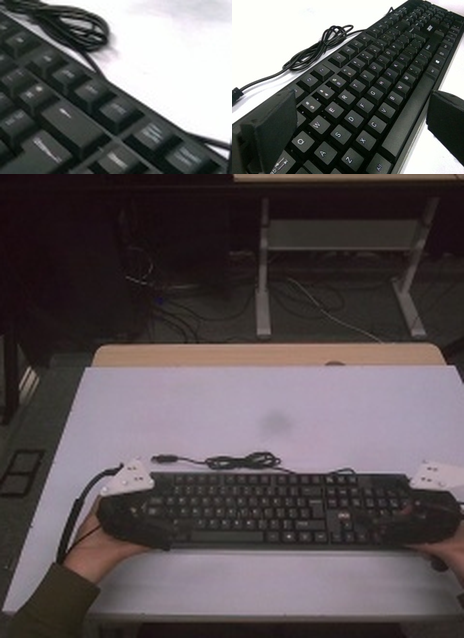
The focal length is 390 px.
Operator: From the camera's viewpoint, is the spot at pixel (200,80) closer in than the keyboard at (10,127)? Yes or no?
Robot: No
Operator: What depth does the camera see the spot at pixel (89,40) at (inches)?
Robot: 10.4 in
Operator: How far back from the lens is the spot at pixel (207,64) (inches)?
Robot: 10.0 in
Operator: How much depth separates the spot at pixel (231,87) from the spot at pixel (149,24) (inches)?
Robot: 2.0 in
